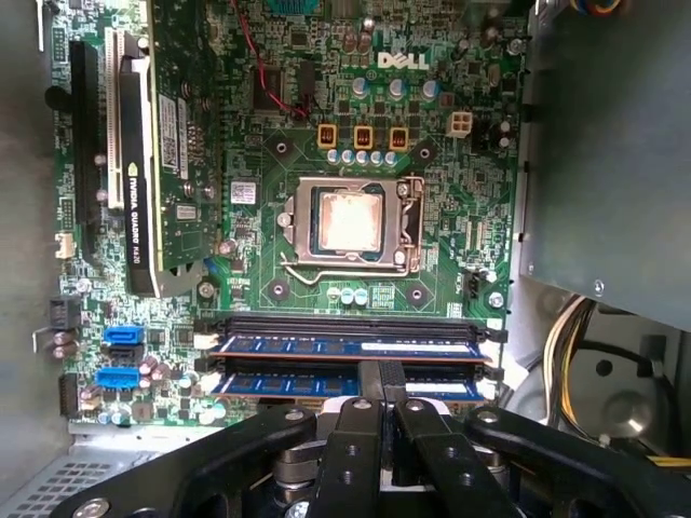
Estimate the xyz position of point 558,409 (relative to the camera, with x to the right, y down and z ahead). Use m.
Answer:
(0.120, 0.082, 0.238)

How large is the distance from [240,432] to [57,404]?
0.624 feet

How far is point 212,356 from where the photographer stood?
219 millimetres

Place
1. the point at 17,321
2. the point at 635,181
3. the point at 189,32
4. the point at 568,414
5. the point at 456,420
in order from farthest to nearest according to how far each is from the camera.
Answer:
the point at 568,414 → the point at 17,321 → the point at 189,32 → the point at 635,181 → the point at 456,420

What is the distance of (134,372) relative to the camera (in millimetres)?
230

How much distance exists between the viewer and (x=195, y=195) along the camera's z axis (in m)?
0.19

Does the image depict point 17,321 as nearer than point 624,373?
Yes

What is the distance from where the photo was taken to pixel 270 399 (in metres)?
0.22

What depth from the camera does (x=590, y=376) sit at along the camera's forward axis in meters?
0.25

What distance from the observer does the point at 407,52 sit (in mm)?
218

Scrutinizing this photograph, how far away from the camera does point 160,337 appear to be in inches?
9.19

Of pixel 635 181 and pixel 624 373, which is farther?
pixel 624 373

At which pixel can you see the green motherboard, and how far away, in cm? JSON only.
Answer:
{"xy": [454, 270], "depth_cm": 23.1}

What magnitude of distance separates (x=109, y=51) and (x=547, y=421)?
0.988 ft

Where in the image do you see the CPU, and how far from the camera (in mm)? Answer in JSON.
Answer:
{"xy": [352, 220], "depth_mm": 223}

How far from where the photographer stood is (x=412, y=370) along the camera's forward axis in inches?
8.55

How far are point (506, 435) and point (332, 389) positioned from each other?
12.0 cm

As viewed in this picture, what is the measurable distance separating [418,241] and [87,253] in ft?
0.56

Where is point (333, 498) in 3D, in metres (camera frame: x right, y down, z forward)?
(-0.002, 0.042, 0.075)
